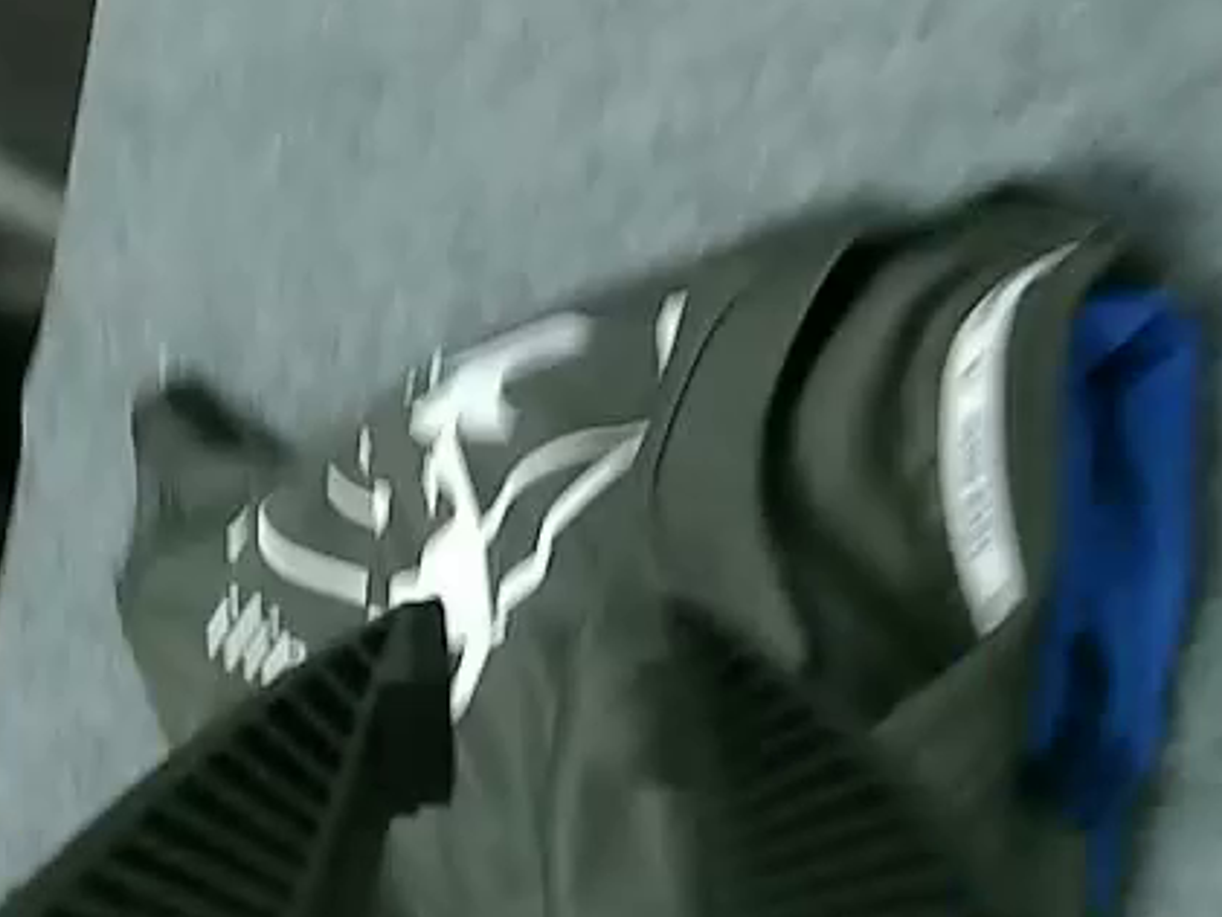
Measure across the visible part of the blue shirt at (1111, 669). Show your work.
True span: about 11.6 cm
Endpoints: (1085, 904), (1155, 287)
Apparent span = sqrt((1155 - 1085)^2 + (904 - 287)^2) = 621 px
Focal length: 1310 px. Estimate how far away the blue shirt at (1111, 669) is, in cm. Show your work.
Distance = focal length * true span / apparent span = 1310 * 11.6 / 621 = 24.5 cm
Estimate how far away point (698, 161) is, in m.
0.339
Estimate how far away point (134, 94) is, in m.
0.473
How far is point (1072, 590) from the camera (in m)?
0.239
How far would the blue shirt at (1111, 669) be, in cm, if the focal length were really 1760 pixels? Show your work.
Distance = focal length * true span / apparent span = 1760 * 11.6 / 621 = 32.9 cm
